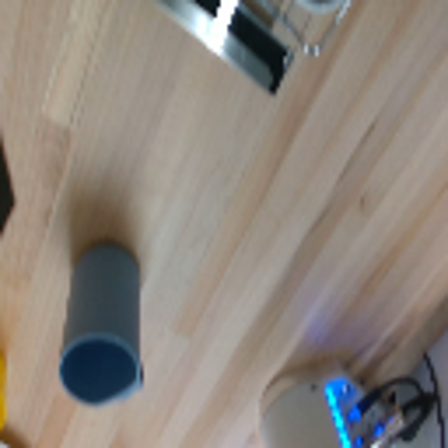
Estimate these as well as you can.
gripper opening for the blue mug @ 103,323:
2.6 in
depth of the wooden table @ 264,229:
19.7 in
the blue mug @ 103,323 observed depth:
16.5 in
